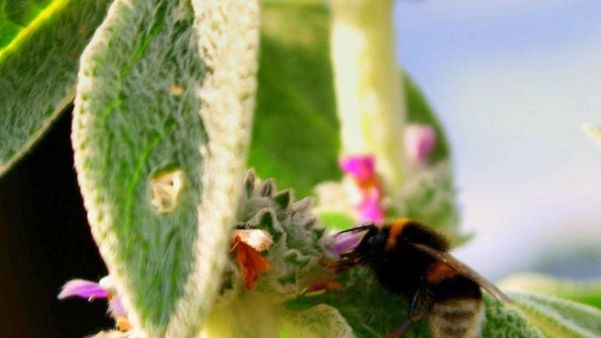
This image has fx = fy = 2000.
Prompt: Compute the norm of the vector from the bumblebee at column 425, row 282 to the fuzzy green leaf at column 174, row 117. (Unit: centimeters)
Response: I get 4.4 cm.

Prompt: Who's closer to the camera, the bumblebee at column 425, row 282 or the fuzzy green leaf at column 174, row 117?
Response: I'd say the fuzzy green leaf.

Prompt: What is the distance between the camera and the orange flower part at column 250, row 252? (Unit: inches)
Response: Somewhere near 7.4 in.

